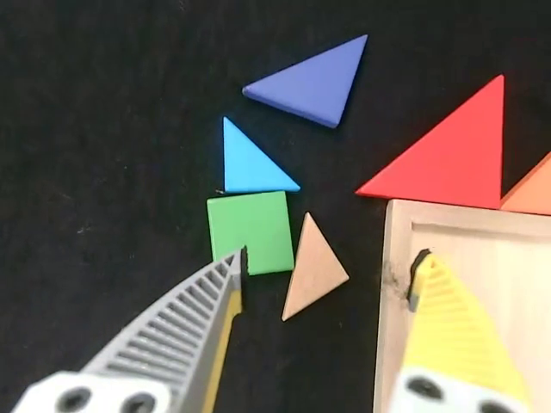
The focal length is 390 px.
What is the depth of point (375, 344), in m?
0.179
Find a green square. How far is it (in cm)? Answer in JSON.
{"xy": [251, 231], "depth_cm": 17.1}
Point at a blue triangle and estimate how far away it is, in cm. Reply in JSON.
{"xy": [250, 164], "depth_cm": 17.6}
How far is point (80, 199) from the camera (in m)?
0.176
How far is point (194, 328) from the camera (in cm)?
9.4
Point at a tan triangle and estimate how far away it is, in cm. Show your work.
Pixel: (314, 274)
Endpoints: (295, 266), (348, 278)
Size in the image = √((348 - 295)² + (278 - 266)²) = 54 px
Physical size ≈ 2.4 cm
Distance from the camera = focal length · physical size / size in the image = 390 · 2.4 / 54 = 17.3 cm
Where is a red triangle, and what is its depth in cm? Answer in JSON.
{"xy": [455, 151], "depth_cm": 18.8}
